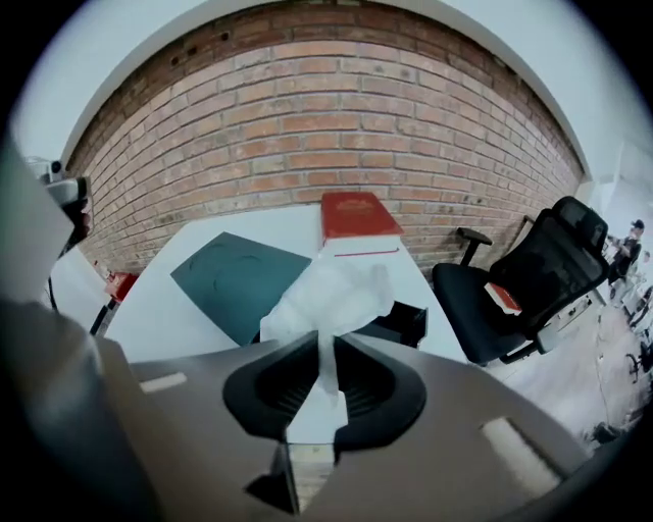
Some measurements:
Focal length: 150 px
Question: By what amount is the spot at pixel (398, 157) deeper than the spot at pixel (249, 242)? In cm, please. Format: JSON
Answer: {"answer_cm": 17.6}

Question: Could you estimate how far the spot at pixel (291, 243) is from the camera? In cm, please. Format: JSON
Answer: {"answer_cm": 39.2}

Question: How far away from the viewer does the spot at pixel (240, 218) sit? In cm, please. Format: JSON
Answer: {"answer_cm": 51.7}

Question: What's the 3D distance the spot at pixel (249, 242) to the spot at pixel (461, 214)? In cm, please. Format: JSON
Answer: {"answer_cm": 89.8}

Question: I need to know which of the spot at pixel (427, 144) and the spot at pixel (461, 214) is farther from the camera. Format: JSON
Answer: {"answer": "spot at pixel (461, 214)"}

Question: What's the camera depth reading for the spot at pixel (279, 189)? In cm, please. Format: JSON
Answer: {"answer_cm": 51.2}

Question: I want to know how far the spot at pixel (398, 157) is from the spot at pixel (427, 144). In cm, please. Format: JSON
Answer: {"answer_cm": 12.3}

